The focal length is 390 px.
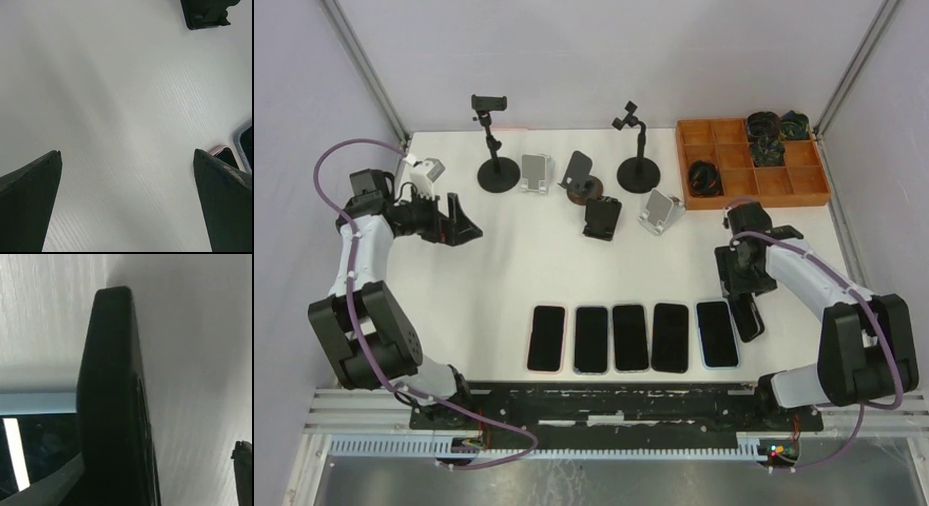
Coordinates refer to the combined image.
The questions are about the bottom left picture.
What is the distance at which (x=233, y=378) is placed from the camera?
0.164m

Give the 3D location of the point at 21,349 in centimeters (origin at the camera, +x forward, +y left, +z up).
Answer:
(15.4, 3.9, 1.1)

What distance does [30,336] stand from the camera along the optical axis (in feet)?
0.494

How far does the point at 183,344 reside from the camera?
0.154 m

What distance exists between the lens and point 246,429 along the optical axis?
181 millimetres

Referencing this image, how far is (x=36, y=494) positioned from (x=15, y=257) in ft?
0.263

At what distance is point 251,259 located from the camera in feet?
0.443

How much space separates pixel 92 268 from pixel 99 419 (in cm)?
6.9

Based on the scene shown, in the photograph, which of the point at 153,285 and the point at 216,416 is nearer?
the point at 153,285

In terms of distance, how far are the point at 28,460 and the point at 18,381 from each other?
0.120 ft

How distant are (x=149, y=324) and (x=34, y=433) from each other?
0.216 feet

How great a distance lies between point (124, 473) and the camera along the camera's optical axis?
0.295 ft

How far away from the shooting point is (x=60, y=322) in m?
0.148

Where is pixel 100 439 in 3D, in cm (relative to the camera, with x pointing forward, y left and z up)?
(8.7, 0.5, -1.3)

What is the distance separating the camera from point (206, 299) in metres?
0.143

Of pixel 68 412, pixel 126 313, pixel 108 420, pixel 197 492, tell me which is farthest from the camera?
pixel 197 492

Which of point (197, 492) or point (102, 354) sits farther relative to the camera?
point (197, 492)

